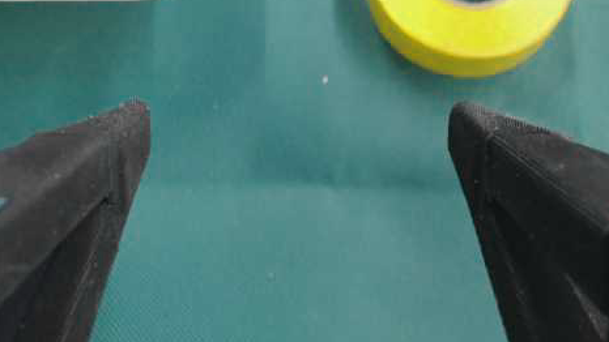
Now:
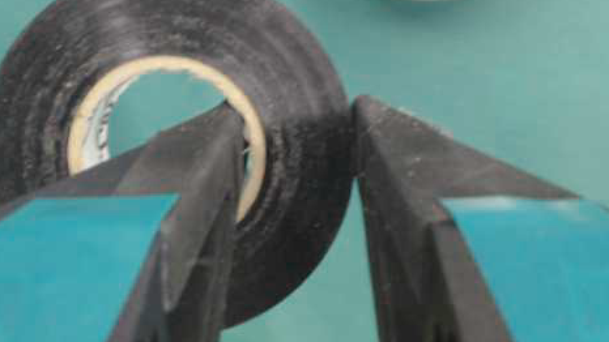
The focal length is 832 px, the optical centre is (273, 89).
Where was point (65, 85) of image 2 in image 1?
out of view
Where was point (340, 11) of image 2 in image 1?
out of view
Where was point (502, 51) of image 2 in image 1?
out of view
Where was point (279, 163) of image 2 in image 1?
out of view
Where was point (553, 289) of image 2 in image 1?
out of view
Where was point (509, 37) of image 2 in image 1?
out of view
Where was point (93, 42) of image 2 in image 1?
out of view
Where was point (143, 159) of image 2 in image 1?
on the gripper
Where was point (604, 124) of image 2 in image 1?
out of view
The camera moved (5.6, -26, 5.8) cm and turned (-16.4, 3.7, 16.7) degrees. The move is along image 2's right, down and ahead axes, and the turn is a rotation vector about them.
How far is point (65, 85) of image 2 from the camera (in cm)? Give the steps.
Same point in image 1: out of view, so can't triangulate
Depth by eye ≈ 15.6 cm
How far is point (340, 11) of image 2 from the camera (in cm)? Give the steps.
Same point in image 1: out of view, so can't triangulate
Depth by eye ≈ 24.5 cm
